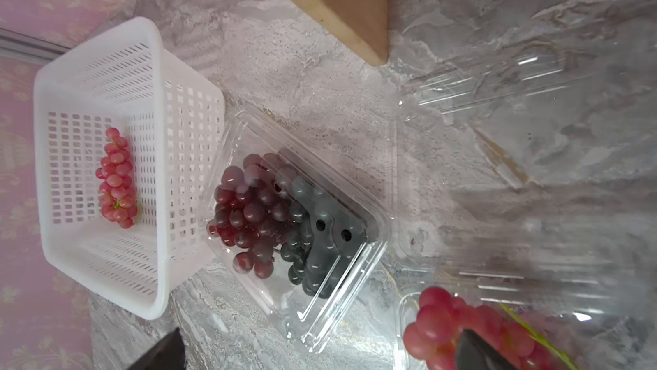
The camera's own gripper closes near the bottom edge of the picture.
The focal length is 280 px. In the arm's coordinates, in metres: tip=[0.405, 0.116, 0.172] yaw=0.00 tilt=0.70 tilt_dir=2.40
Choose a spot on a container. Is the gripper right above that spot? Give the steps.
Container: at (305, 323)
Where the gripper would land: (419, 253)
Gap right in the picture ≈ -0.116 m
Gap up in the picture ≈ -0.087 m
Picture right, in the arm's axes = (cos(yaw), sin(yaw)) = (cos(0.00), sin(0.00)) = (1.000, 0.000)
Picture up, in the arm's axes = (-sin(yaw), cos(yaw)) = (0.000, 1.000)
Move = gap right × picture right + gap up × picture up = -0.116 × (1.000, 0.000) + (-0.087) × (0.000, 1.000) = (-0.116, -0.087) m
Goal = tip + move = (0.405, 0.116) + (-0.116, -0.087) = (0.289, 0.029) m
Length of the move = √((-0.116)² + (-0.087)²) = 0.145 m
Lined up (within 0.02 m)? 0.145 ≥ 0.02, so no
